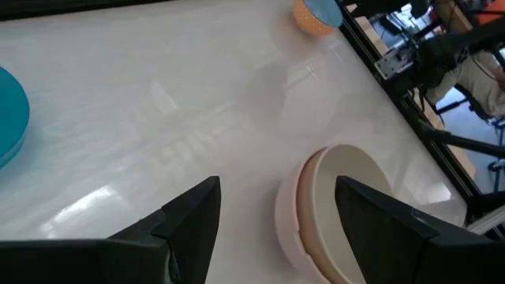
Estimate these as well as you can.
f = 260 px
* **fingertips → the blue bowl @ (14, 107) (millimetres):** 269
